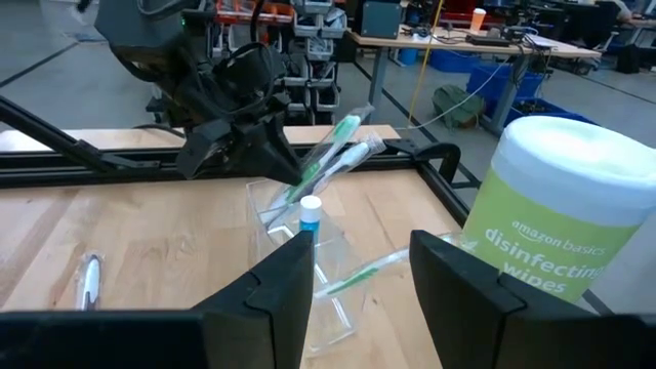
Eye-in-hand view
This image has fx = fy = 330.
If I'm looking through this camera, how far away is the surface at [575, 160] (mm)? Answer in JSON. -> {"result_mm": 210}
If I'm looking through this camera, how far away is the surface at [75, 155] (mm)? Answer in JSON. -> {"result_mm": 457}
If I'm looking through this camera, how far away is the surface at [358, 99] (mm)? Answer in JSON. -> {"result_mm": 3153}
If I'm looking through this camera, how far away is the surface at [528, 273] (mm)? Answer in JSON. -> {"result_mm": 244}
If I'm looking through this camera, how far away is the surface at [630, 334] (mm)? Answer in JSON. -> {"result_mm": 36}
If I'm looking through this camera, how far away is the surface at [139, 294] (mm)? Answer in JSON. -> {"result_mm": 342}
